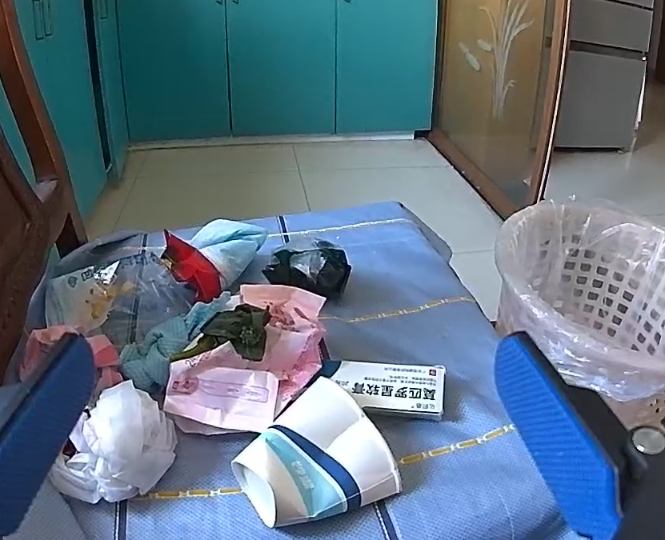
true distance the spot at pixel (474, 136) to the spot at pixel (372, 393):
1.50m
true distance the spot at pixel (562, 181) to the spot at pixel (226, 440):
1.82m
true distance the spot at pixel (498, 105) to the spot at pixel (290, 118):
0.83m
nearest pick (the spot at pixel (498, 105), the spot at pixel (562, 181)):
The spot at pixel (498, 105)
additional distance the spot at pixel (138, 83) beyond the spot at pixel (372, 393):
1.34m
sensor-to-spot at pixel (474, 136) distance:
1.65m
